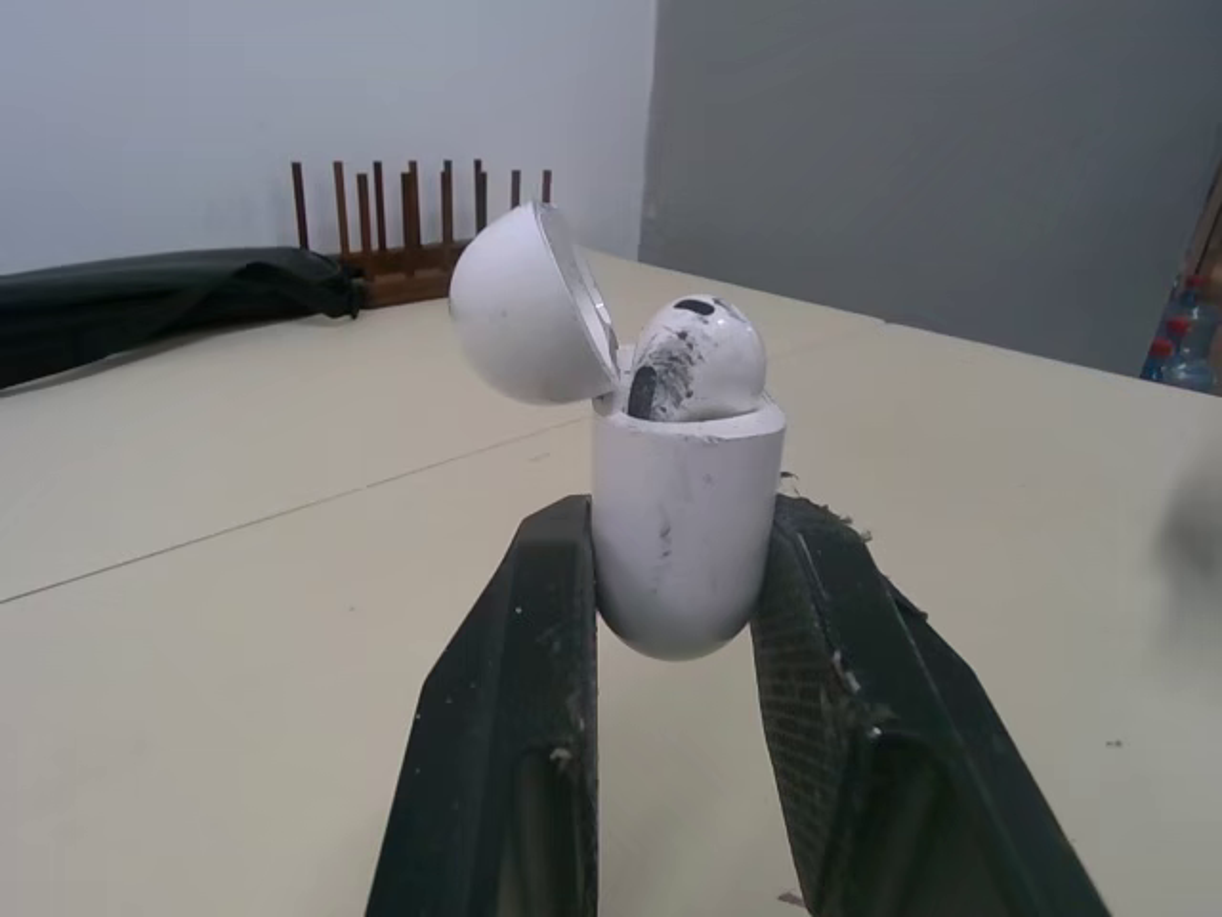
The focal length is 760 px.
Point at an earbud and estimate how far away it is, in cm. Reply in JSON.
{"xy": [701, 363], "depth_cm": 7.6}
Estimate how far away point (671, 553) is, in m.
0.077
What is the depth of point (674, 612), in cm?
7.9
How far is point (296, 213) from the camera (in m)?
0.628
